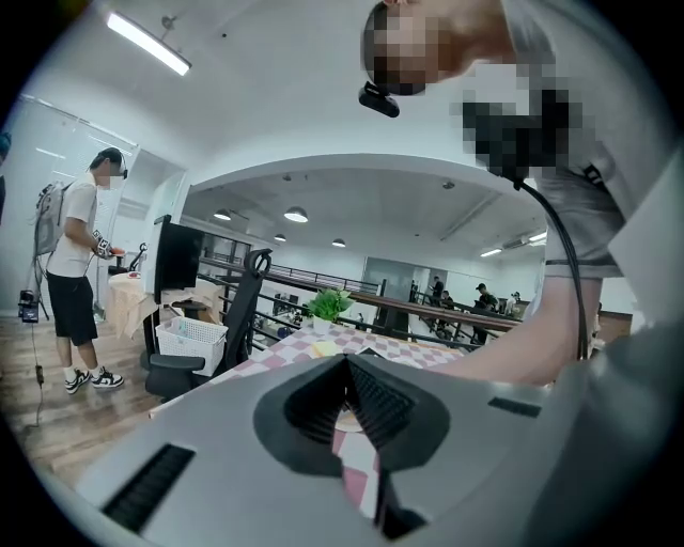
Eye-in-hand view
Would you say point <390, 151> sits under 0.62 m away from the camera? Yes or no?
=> no
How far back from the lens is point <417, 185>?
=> 3.3 m
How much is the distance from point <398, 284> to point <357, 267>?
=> 1.8 m
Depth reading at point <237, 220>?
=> 5.1 m
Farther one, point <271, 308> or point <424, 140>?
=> point <271, 308>
